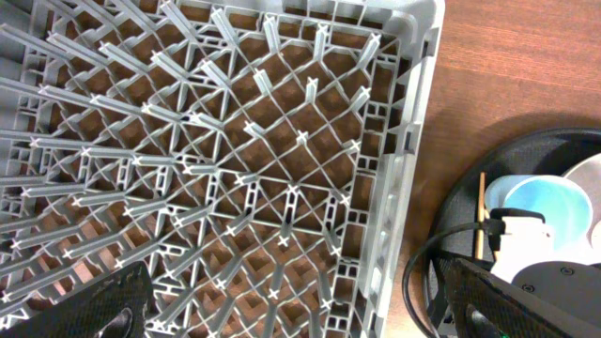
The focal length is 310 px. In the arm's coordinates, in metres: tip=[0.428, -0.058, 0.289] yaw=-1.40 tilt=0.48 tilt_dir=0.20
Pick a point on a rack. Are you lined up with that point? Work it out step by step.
Rack: at (235, 141)
Where the gripper would land: (303, 201)
Error right in the image ~ -0.090 m
Error up in the image ~ 0.075 m
Image right, in the arm's axes = (cos(yaw), sin(yaw)) = (cos(-1.40), sin(-1.40)) = (0.170, -0.985)
Image up, in the arm's axes = (-sin(yaw), cos(yaw)) = (0.985, 0.170)
Move = error right * image right + error up * image up = -0.090 * (0.170, -0.985) + 0.075 * (0.985, 0.170) = (0.059, 0.101) m
Target = tip + move = (0.428, -0.058) + (0.059, 0.101) = (0.487, 0.043) m
Distance to move = sqrt(0.059**2 + 0.101**2) = 0.117 m
Lined up (within 0.02 m)? 0.117 >= 0.02, so no
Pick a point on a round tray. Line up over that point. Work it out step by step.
Round tray: at (470, 188)
Where the gripper would land: (303, 201)
Error right in the image ~ 0.211 m
Error up in the image ~ 0.019 m
Image right, in the arm's axes = (cos(yaw), sin(yaw)) = (cos(-1.40), sin(-1.40)) = (0.170, -0.985)
Image up, in the arm's axes = (-sin(yaw), cos(yaw)) = (0.985, 0.170)
Move = error right * image right + error up * image up = 0.211 * (0.170, -0.985) + 0.019 * (0.985, 0.170) = (0.055, -0.205) m
Target = tip + move = (0.428, -0.058) + (0.055, -0.205) = (0.483, -0.263) m
Distance to move = sqrt(0.055**2 + (-0.205)**2) = 0.212 m
Lined up before the move (within 0.02 m)? 0.212 >= 0.02, so no
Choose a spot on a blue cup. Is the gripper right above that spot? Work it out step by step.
Blue cup: at (544, 203)
Where the gripper would land: (303, 201)
Error right in the image ~ 0.259 m
Error up in the image ~ 0.006 m
Image right, in the arm's axes = (cos(yaw), sin(yaw)) = (cos(-1.40), sin(-1.40)) = (0.170, -0.985)
Image up, in the arm's axes = (-sin(yaw), cos(yaw)) = (0.985, 0.170)
Move = error right * image right + error up * image up = 0.259 * (0.170, -0.985) + 0.006 * (0.985, 0.170) = (0.050, -0.254) m
Target = tip + move = (0.428, -0.058) + (0.050, -0.254) = (0.478, -0.312) m
Distance to move = sqrt(0.050**2 + (-0.254)**2) = 0.259 m
Lined up (within 0.02 m)? 0.259 >= 0.02, so no
